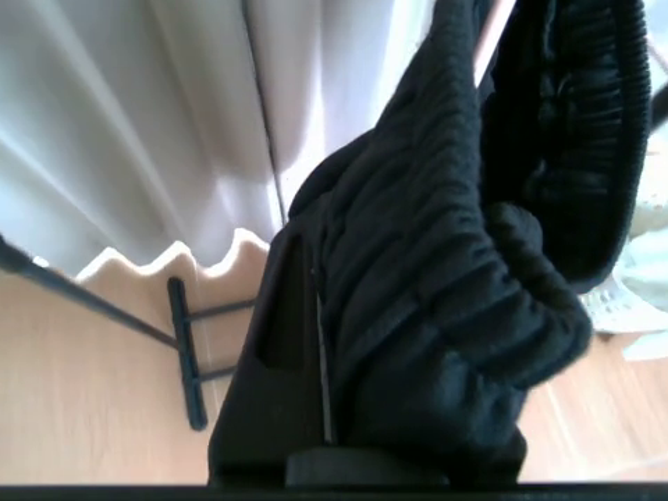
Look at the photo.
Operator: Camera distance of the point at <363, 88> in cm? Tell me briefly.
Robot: The depth is 81.6 centimeters.
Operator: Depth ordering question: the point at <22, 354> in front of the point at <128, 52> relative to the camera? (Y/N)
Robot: N
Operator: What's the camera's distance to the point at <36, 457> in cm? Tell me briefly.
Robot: Depth: 107.8 centimeters.
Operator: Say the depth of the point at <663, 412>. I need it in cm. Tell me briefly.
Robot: Looks like 119.6 centimeters.
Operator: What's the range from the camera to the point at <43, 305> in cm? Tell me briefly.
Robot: The camera is 122.4 centimeters from the point at <43, 305>.
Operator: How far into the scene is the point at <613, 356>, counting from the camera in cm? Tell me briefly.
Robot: 124.5 centimeters or so.
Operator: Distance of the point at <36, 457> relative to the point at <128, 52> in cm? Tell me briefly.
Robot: Best guess: 102.5 centimeters.
